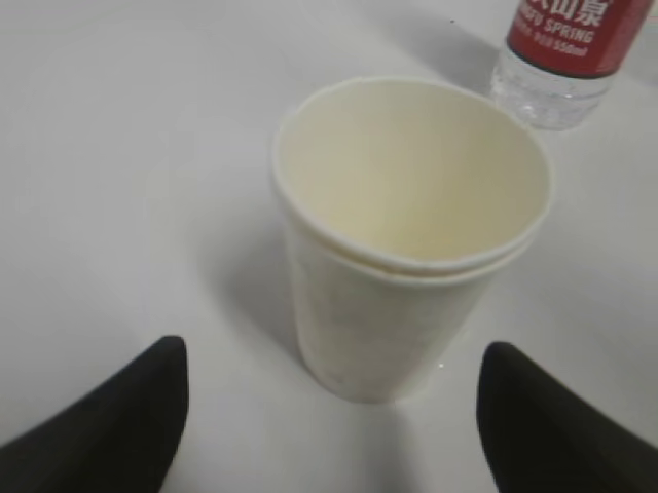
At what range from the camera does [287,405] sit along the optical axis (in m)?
0.157

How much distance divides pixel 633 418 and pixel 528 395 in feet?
0.311

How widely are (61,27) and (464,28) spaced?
26.2cm

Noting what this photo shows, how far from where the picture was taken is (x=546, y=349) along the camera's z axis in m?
0.178

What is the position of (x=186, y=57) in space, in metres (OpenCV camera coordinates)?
(-0.083, -0.101, 0.299)

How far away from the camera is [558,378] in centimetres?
17.0

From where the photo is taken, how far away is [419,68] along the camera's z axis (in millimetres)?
312

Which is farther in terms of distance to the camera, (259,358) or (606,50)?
(606,50)

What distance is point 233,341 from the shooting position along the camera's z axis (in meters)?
0.171

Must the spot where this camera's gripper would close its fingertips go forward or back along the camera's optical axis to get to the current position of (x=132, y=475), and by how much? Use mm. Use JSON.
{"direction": "back", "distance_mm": 31}

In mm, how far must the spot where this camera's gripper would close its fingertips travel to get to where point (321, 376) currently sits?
42

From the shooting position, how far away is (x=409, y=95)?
0.139m

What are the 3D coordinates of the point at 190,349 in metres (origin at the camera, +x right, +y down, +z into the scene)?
(-0.046, 0.040, 0.167)

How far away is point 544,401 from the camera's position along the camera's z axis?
91 mm

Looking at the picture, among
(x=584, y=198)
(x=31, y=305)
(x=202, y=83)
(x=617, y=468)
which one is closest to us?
(x=617, y=468)

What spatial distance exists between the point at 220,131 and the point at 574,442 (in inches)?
8.32

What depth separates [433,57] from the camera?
32.4 cm

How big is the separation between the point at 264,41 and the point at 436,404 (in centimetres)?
24.8

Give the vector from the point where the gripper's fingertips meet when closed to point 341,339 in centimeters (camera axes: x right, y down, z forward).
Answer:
(0.1, -0.4, 0.9)

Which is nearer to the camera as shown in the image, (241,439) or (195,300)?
(241,439)

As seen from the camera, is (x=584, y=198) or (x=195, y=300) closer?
(x=195, y=300)

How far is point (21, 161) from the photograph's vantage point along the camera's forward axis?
22.4 cm

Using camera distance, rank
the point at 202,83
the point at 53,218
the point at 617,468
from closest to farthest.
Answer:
1. the point at 617,468
2. the point at 53,218
3. the point at 202,83

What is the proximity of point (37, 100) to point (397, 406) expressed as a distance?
0.229m

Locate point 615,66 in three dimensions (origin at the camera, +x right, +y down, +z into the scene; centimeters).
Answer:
(13.5, -7.7, 24.1)

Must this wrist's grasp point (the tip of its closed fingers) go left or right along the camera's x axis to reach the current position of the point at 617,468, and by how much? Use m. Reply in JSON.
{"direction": "right", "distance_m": 0.039}

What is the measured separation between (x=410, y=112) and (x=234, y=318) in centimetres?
9.2
